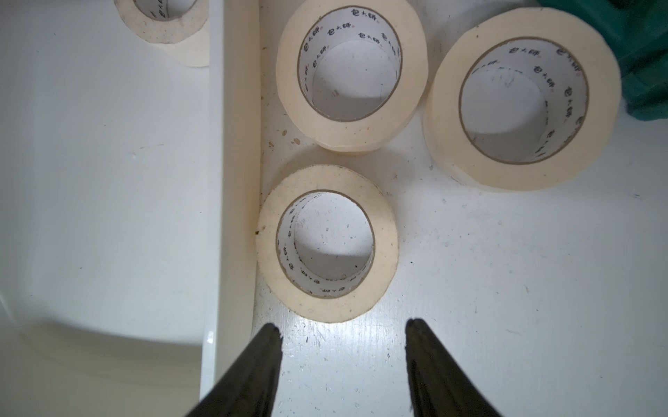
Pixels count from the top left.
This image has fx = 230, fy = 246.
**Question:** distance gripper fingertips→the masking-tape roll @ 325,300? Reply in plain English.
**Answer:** Straight-line range from the fingertips to the masking-tape roll @ 325,300: 0.096 metres.

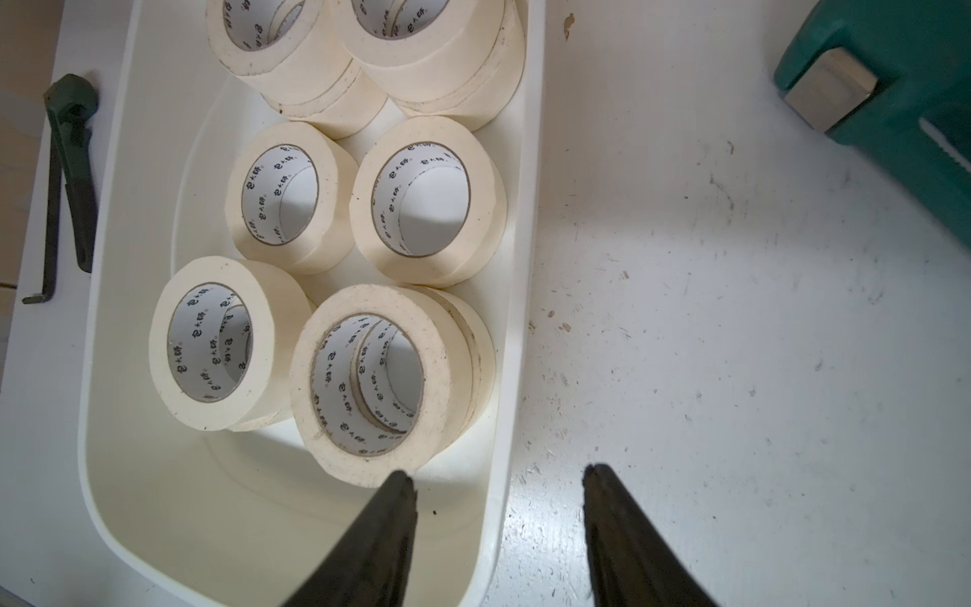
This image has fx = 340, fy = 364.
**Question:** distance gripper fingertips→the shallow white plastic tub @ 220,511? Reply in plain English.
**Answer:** Straight-line range from the fingertips to the shallow white plastic tub @ 220,511: 0.313 metres.

